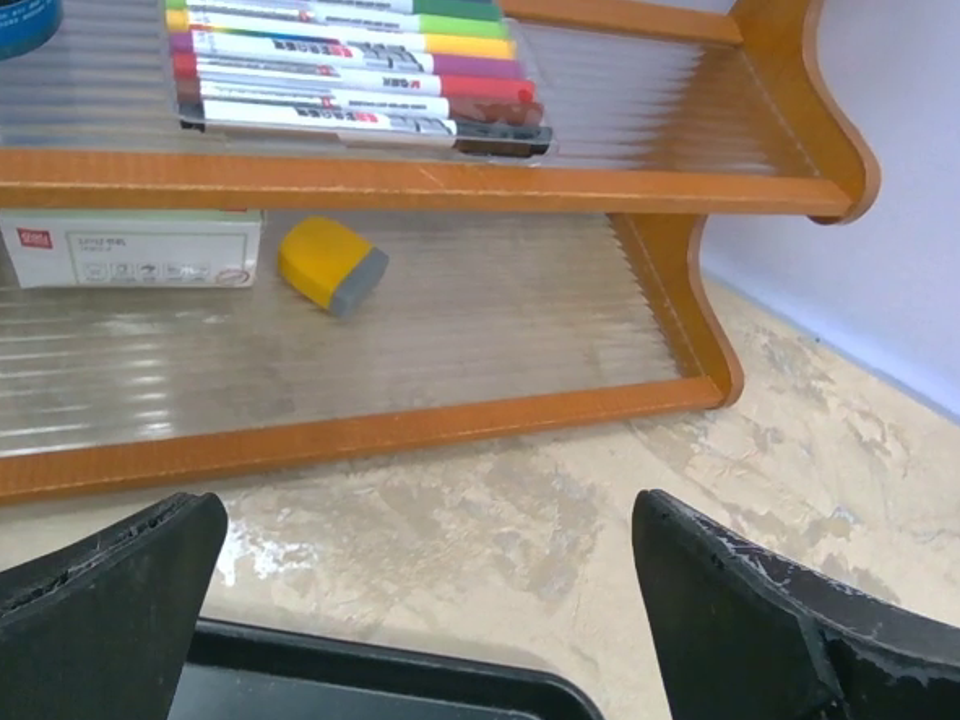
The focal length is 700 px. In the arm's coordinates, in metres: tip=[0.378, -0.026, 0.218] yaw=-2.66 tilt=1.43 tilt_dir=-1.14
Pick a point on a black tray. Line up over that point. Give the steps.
Black tray: at (306, 704)
Spot straight below the gripper: (293, 679)
Error right in the image ≈ 0.007 m
Error up in the image ≈ -0.010 m
Image right, in the arm's axes = (cos(yaw), sin(yaw)) = (cos(-2.66), sin(-2.66)) = (-0.886, -0.463)
Image up, in the arm's axes = (-sin(yaw), cos(yaw)) = (0.463, -0.886)
Move = error right × image right + error up × image up = 0.007 × (-0.886, -0.463) + (-0.010) × (0.463, -0.886) = (-0.011, 0.006) m
Target = tip + move = (0.378, -0.026) + (-0.011, 0.006) = (0.367, -0.020) m
Length of the move = √((-0.011)² + 0.006²) = 0.013 m
Already lined up (within 0.02 m)? 0.013 < 0.02, so yes
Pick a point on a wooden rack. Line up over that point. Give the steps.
Wooden rack: at (660, 197)
Spot straight below the gripper: (293, 679)
Error right in the image ≈ 0.114 m
Error up in the image ≈ 0.174 m
Image right, in the arm's axes = (cos(yaw), sin(yaw)) = (cos(-2.66), sin(-2.66)) = (-0.886, -0.463)
Image up, in the arm's axes = (-sin(yaw), cos(yaw)) = (0.463, -0.886)
Move = error right × image right + error up × image up = 0.114 × (-0.886, -0.463) + 0.174 × (0.463, -0.886) = (-0.020, -0.207) m
Target = tip + move = (0.378, -0.026) + (-0.020, -0.207) = (0.358, -0.233) m
Length of the move = √((-0.020)² + (-0.207)²) = 0.208 m
Already lined up (within 0.02 m)? 0.208 ≥ 0.02, so no
